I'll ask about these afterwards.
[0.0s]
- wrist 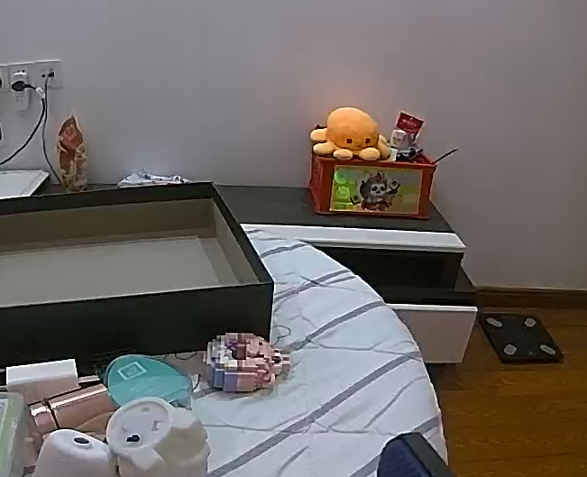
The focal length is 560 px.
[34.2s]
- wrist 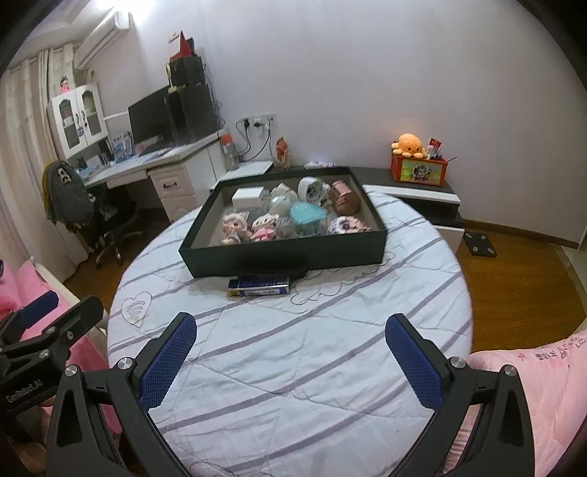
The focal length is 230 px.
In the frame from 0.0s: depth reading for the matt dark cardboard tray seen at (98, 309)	0.39 m
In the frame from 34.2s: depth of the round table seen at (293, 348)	0.22 m
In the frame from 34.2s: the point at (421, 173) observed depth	1.08 m
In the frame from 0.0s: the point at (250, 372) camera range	0.39 m
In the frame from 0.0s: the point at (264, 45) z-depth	1.53 m
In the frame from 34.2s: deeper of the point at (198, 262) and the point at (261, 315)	the point at (198, 262)
